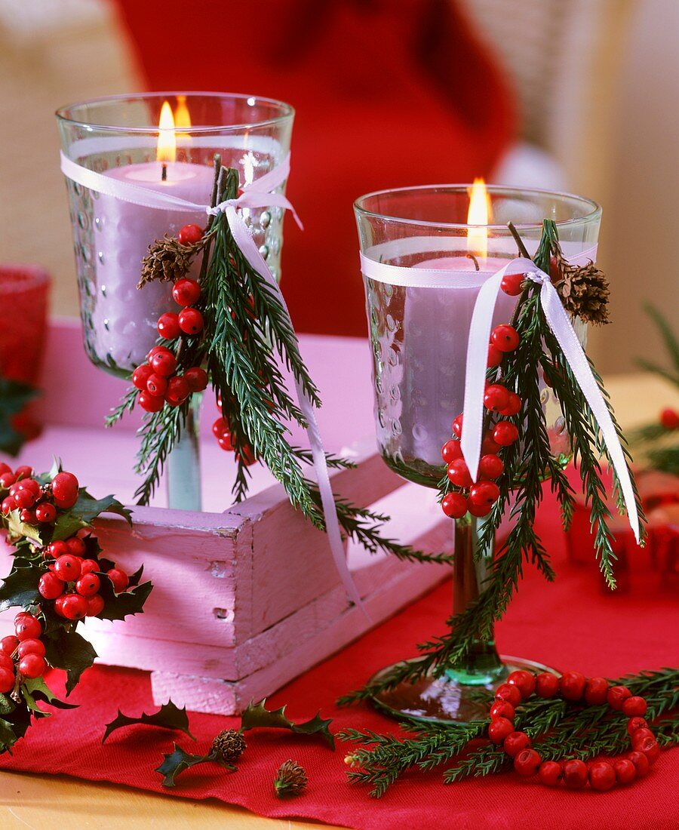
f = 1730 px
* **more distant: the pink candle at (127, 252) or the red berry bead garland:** pink candle
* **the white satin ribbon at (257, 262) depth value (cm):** 58
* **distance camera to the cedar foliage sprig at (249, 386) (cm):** 58
